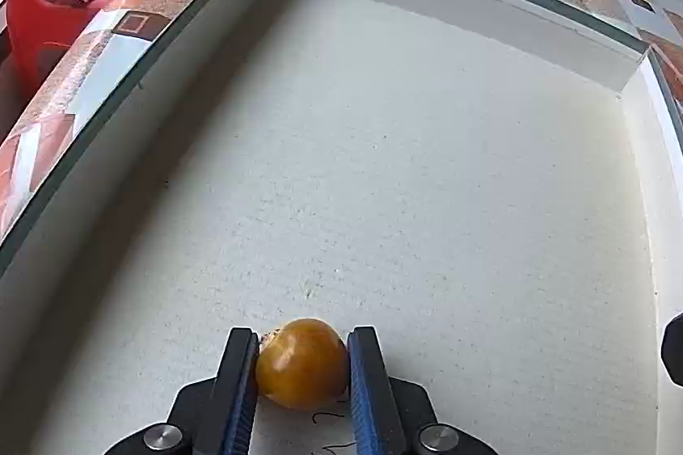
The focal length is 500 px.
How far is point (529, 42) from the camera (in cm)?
23.2
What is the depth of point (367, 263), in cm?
15.2
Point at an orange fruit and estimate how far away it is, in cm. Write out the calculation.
Position in the image: (301, 364)
Opposite edges: (302, 318), (302, 410)
Size in the image = 410 - 318 = 92 px
Physical size: about 2.2 cm
Distance = focal length * physical size / size in the image = 500 * 2.2 / 92 = 12.0 cm
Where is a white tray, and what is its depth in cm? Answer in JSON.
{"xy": [461, 164], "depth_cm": 18.1}
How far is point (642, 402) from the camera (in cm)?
13.2
